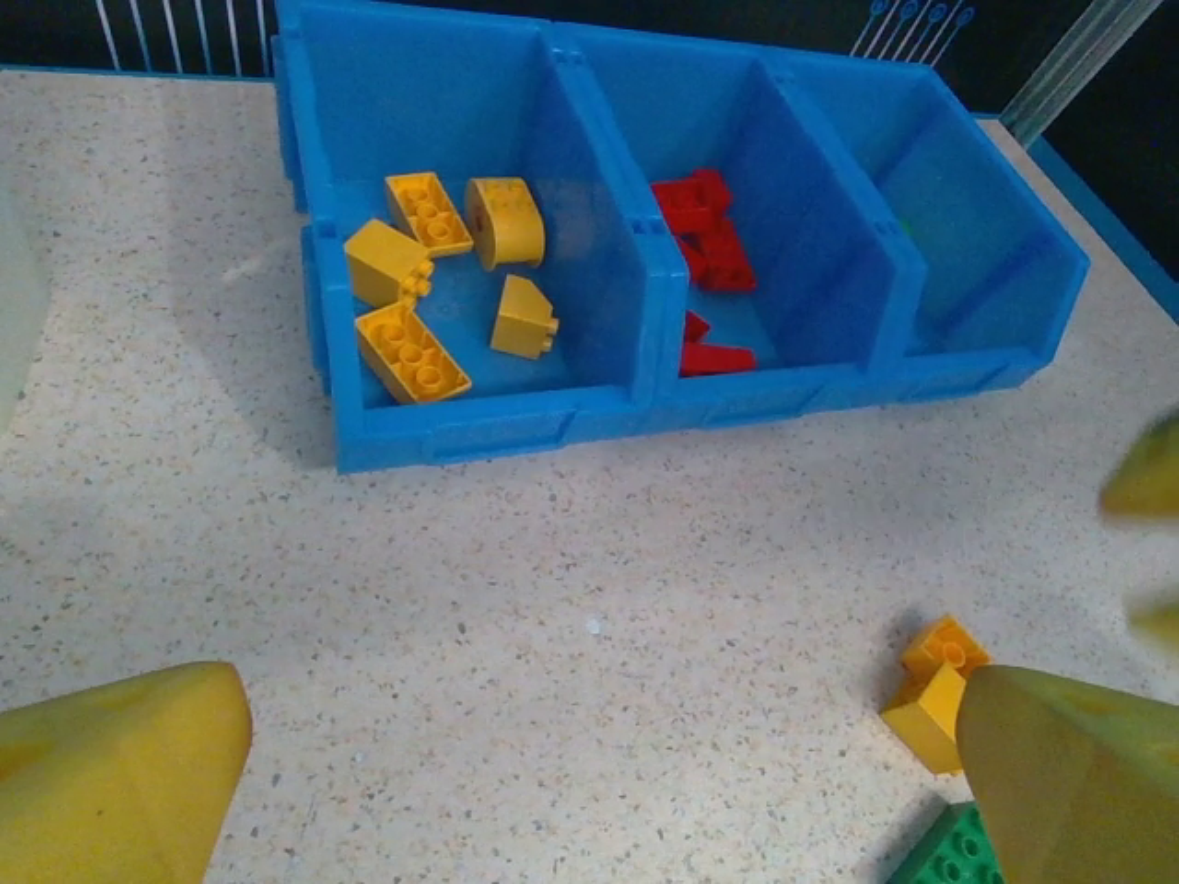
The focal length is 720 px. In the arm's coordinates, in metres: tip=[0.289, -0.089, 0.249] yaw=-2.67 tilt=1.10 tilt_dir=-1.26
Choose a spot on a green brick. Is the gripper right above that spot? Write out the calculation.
Green brick: pixel (955, 855)
Going straight down, the gripper lands at: (424, 854)
Error right in the image ≈ 0.233 m
Error up in the image ≈ 0.004 m
Image right, in the arm's axes = (cos(yaw), sin(yaw)) = (cos(-2.67), sin(-2.67)) = (-0.891, -0.454)
Image up, in the arm's axes = (-sin(yaw), cos(yaw)) = (0.454, -0.891)
Move = error right * image right + error up * image up = 0.233 * (-0.891, -0.454) + 0.004 * (0.454, -0.891) = (-0.206, -0.109) m
Target = tip + move = (0.289, -0.089) + (-0.206, -0.109) = (0.083, -0.198) m
Distance to move = sqrt((-0.206)^2 + (-0.109)^2) = 0.233 m
Lined up (within 0.02 m)? 0.233 >= 0.02, so no
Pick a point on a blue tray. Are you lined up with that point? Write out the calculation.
Blue tray: pixel (918, 277)
Going straight down, the gripper lands at: (424, 854)
Error right in the image ≈ 0.218 m
Error up in the image ≈ 0.273 m
Image right, in the arm's axes = (cos(yaw), sin(yaw)) = (cos(-2.67), sin(-2.67)) = (-0.891, -0.454)
Image up, in the arm's axes = (-sin(yaw), cos(yaw)) = (0.454, -0.891)
Move = error right * image right + error up * image up = 0.218 * (-0.891, -0.454) + 0.273 * (0.454, -0.891) = (-0.070, -0.342) m
Target = tip + move = (0.289, -0.089) + (-0.070, -0.342) = (0.219, -0.431) m
Distance to move = sqrt((-0.070)^2 + (-0.342)^2) = 0.349 m
Lined up (within 0.02 m)? 0.349 >= 0.02, so no
